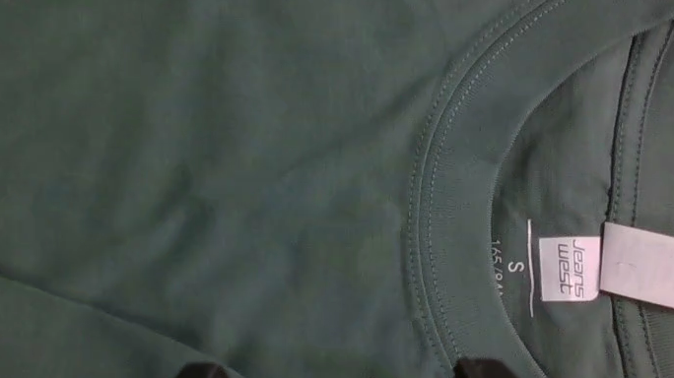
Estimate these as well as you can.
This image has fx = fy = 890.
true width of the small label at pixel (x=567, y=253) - 2 cm.
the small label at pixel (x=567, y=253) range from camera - 28 cm.
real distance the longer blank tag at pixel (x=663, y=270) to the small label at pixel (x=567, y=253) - 3 cm.
